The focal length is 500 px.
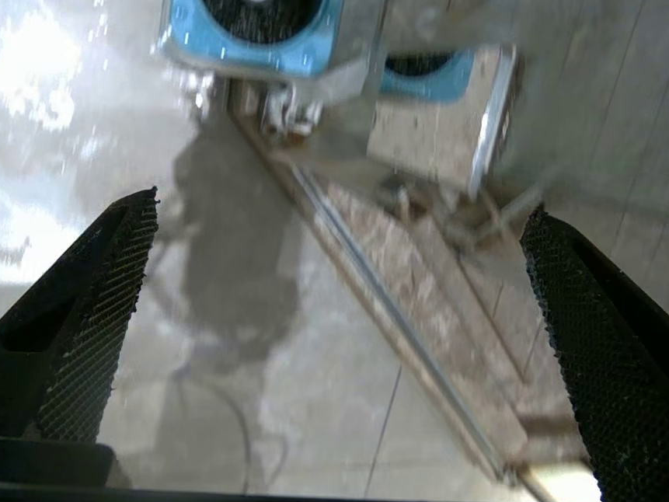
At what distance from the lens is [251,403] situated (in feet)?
1.897

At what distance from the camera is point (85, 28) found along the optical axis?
395 millimetres

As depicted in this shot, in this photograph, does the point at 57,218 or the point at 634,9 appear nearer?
the point at 57,218

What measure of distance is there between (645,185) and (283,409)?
1.750 feet

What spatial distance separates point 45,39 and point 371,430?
567 mm

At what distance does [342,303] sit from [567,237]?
475mm

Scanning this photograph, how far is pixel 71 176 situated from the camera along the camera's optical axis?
0.427 m

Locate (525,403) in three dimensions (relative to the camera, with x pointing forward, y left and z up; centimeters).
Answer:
(71.6, -26.3, -21.2)

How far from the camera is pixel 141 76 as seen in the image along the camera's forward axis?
42.5 centimetres

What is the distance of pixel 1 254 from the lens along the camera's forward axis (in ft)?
1.392

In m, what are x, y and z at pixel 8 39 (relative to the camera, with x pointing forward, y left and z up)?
(0.375, 0.263, 0.171)

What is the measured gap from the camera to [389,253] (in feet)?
1.768

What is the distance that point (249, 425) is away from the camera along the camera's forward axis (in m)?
0.586

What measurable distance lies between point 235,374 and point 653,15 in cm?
62.3

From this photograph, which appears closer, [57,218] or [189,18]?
[189,18]

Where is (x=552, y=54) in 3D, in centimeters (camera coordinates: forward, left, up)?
(54.8, -23.2, 21.1)

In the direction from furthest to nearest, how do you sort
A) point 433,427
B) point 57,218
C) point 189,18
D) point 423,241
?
point 433,427 > point 423,241 > point 57,218 > point 189,18

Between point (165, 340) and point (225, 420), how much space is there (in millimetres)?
128

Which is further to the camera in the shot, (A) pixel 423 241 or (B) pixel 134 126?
(A) pixel 423 241

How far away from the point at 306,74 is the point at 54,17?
23.7 cm

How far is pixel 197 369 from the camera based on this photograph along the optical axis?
53.8cm

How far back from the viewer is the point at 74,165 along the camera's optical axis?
0.425 metres

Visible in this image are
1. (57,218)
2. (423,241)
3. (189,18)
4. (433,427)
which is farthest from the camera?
(433,427)
